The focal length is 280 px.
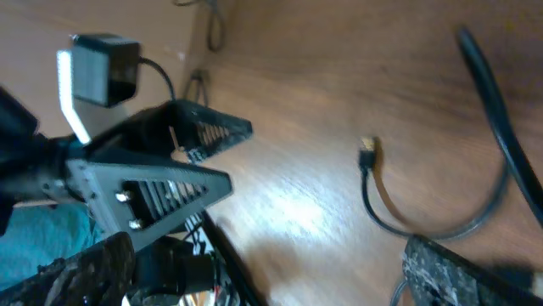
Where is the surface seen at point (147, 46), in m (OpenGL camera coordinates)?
(-0.366, 0.316, -0.822)

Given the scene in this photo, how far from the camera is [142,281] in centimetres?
38.3

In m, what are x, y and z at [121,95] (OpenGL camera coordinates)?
(-0.106, 0.040, -0.197)

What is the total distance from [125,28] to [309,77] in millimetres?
670

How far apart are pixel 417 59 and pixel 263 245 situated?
12.58 inches

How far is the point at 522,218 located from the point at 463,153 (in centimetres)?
5.5

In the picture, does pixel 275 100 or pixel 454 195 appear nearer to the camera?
pixel 454 195

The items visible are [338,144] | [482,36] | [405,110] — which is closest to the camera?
[482,36]

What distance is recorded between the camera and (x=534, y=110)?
0.593 ft

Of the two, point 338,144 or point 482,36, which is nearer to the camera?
point 482,36

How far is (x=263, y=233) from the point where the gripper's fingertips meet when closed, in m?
0.344

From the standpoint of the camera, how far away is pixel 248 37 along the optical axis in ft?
1.776

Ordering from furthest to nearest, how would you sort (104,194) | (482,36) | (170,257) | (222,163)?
(222,163) > (170,257) > (482,36) > (104,194)

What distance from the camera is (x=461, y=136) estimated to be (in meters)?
0.215

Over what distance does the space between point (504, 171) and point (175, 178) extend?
0.221m

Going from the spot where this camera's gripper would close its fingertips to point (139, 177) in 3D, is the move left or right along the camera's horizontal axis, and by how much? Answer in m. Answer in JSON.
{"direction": "left", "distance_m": 0.075}

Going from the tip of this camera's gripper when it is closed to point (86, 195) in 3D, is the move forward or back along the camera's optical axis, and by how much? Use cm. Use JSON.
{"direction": "forward", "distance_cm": 7.7}

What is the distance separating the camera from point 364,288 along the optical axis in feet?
0.890

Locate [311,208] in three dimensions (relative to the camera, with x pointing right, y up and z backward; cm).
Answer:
(5.3, -7.1, -34.4)

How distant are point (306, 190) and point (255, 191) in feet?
0.411

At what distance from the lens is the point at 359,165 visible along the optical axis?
0.278 metres

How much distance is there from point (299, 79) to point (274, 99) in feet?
0.201

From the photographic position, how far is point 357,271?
0.280 m

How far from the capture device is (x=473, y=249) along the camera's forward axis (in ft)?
0.657

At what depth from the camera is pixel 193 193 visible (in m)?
0.173

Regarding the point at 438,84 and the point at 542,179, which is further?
the point at 438,84

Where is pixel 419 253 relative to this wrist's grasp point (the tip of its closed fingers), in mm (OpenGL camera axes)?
(46, 4, 11)
